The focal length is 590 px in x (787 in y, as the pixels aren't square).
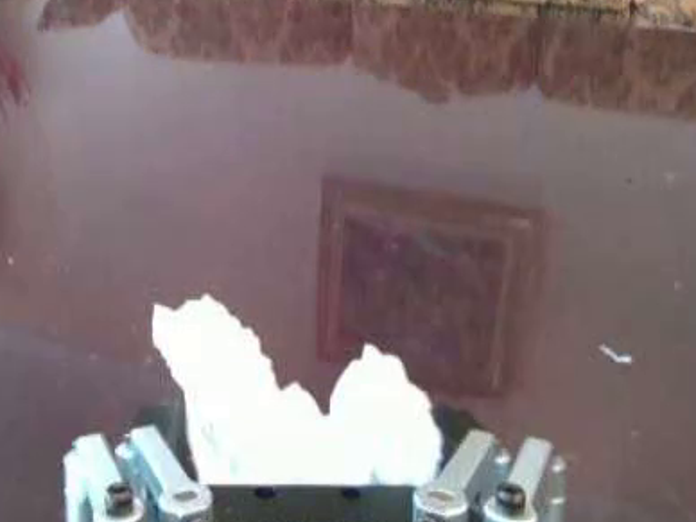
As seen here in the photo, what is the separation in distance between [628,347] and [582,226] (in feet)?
0.320

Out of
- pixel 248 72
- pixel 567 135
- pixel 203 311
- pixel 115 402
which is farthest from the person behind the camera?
pixel 248 72

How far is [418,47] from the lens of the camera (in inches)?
25.59

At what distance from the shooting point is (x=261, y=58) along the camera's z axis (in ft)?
2.001

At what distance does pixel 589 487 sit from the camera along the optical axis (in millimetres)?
261

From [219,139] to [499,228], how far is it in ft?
0.728

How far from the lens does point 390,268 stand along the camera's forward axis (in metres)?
0.363

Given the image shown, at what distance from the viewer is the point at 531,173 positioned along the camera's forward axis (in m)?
0.455

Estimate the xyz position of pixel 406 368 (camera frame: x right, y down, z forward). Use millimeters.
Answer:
(28, 40, 302)

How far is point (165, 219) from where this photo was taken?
381 millimetres

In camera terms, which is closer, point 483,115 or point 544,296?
point 544,296

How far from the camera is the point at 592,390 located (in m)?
0.300

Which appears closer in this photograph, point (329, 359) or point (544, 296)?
point (329, 359)

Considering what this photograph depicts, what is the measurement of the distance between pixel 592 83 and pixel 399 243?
1.042 ft

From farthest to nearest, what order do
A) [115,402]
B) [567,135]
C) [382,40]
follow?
[382,40] > [567,135] > [115,402]

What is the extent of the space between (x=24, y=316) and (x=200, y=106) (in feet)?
0.811

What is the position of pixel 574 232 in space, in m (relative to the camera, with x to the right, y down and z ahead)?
(0.145, -0.015, 0.402)

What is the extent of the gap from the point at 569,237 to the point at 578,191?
0.054 m

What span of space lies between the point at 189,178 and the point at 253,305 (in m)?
0.133

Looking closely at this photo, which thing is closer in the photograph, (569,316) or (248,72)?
(569,316)

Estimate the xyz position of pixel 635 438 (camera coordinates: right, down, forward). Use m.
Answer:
(0.126, 0.059, 0.282)

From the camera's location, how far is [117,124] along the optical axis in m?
0.482

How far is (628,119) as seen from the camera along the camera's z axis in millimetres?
536
